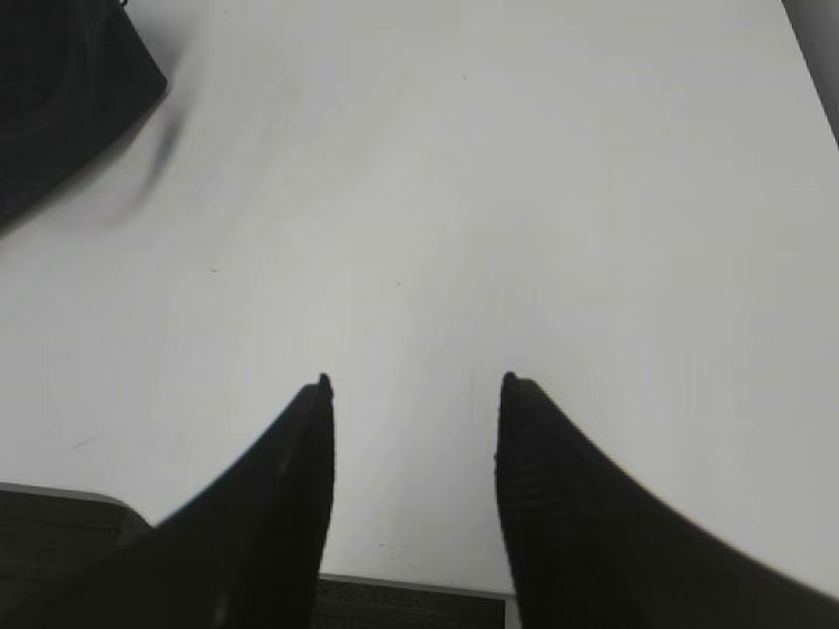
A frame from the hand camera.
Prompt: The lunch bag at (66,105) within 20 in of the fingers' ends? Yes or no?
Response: yes

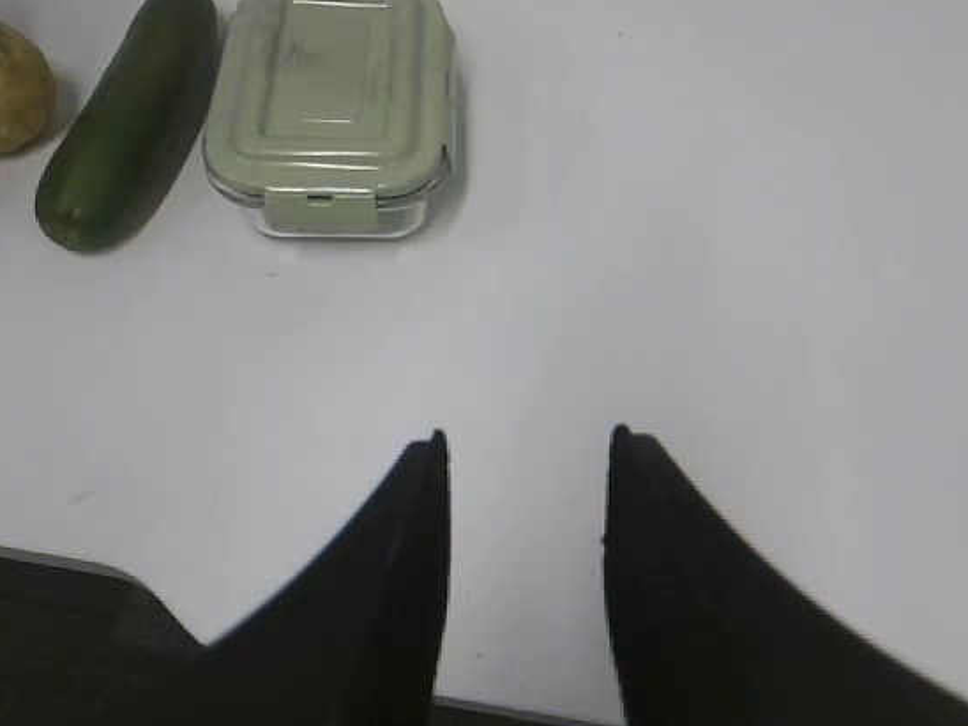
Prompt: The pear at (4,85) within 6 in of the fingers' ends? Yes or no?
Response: no

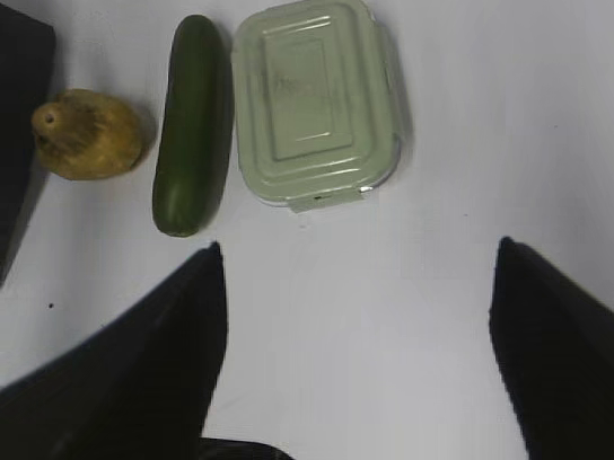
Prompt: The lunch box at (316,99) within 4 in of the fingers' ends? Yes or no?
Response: no

